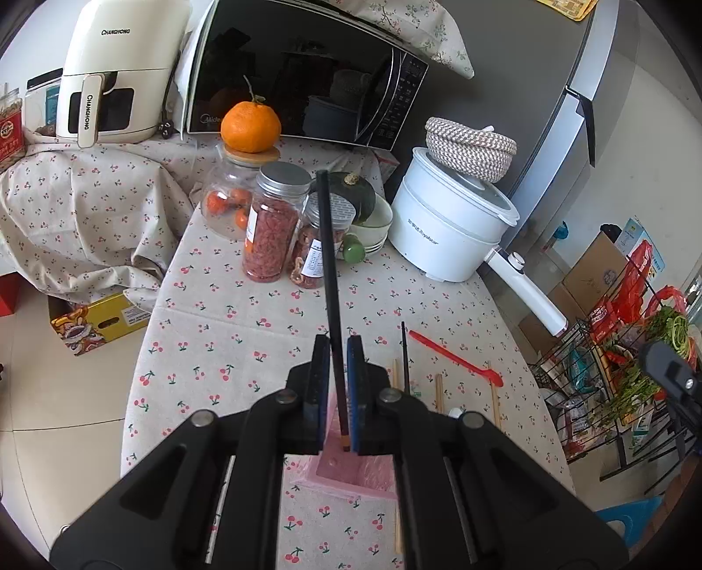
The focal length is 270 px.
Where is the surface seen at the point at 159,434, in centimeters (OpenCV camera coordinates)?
(-16.2, 14.3, 17.1)

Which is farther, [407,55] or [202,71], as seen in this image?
[407,55]

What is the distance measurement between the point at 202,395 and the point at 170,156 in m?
0.38

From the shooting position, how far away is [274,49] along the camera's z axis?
0.977ft

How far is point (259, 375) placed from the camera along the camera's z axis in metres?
0.26

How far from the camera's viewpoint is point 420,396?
0.970 feet

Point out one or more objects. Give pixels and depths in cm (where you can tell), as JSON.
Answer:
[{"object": "orange mandarin", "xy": [249, 126], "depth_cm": 28.7}, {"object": "pink plastic utensil holder", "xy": [342, 476], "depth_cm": 20.2}, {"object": "woven rope basket", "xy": [470, 148]}, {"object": "black microwave oven", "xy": [303, 74], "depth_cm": 35.7}, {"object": "long black chopstick", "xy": [328, 264]}, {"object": "cherry-print cloth", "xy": [245, 333], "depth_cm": 28.3}]

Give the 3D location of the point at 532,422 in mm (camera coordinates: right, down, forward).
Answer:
(309, 236, 300)

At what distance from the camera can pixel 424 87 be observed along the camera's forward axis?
24.98 inches

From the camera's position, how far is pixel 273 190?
0.25 meters

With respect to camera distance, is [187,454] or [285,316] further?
[285,316]

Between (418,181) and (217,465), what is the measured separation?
1.465 feet

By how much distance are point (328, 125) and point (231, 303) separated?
377mm

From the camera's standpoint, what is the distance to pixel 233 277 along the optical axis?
0.33 m

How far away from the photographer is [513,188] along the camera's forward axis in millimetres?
518

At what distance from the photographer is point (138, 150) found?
324 millimetres

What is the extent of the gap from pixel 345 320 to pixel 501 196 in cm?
40.5

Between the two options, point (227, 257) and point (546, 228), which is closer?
point (227, 257)
